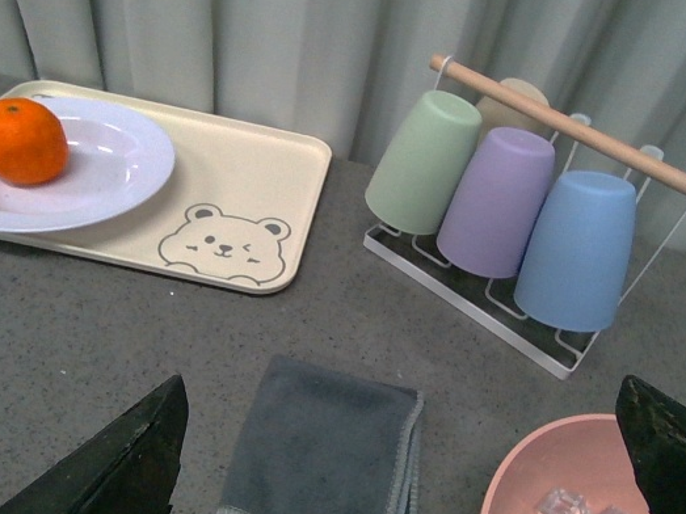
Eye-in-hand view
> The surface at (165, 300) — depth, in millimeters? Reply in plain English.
Relative to the camera, the surface at (165, 300) sits at a depth of 437 millimeters.
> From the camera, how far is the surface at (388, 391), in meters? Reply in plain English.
The surface at (388, 391) has a depth from the camera of 0.377 meters.
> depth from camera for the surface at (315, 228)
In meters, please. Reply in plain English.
In this image, the depth of the surface at (315, 228) is roughly 0.539 meters.
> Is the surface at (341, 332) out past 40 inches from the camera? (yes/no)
no
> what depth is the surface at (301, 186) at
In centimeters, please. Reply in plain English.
The estimated depth of the surface at (301, 186) from the camera is 58.7 centimeters.
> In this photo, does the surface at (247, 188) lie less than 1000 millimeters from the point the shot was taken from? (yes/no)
yes
